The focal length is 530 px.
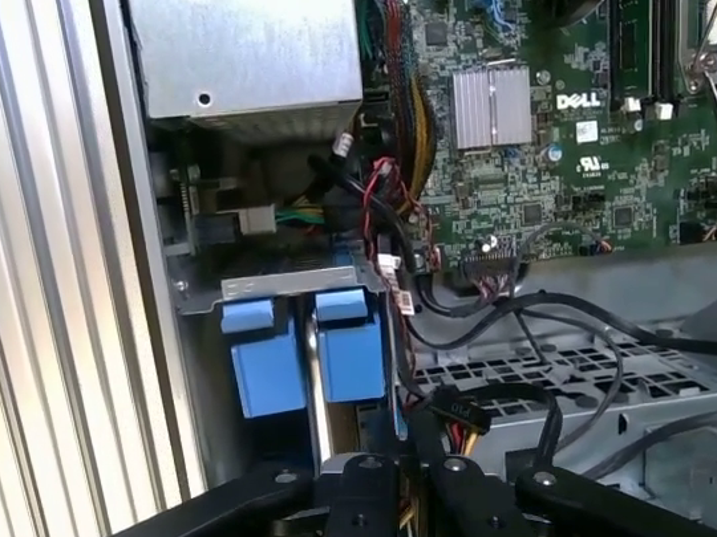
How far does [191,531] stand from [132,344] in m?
0.271

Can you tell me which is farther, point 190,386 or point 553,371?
point 553,371

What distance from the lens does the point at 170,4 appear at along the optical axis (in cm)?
15.0

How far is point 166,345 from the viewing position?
0.534 ft

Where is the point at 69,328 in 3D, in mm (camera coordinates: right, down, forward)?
(-183, 38, 332)

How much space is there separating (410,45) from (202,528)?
0.206 m

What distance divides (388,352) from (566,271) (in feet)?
0.659

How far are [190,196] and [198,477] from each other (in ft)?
0.314

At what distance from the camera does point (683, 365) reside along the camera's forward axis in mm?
297

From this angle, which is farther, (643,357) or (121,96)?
(643,357)

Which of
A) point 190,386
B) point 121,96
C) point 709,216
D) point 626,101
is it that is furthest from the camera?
point 709,216

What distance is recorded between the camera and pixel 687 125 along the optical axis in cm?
31.8

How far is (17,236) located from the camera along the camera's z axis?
0.320 m

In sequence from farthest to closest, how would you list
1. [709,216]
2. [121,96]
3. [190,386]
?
1. [709,216]
2. [190,386]
3. [121,96]

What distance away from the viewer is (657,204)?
1.070 ft

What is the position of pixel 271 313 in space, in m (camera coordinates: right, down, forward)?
(-0.029, 0.015, 0.174)

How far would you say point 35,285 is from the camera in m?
0.326

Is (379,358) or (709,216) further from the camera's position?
(709,216)

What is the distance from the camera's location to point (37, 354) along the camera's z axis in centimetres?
33.2

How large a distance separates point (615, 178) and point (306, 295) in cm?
23.3

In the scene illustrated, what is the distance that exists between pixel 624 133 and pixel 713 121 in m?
0.057

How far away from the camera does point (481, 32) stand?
29.9 centimetres

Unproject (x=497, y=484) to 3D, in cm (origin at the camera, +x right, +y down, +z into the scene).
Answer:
(2.8, 4.3, 10.3)
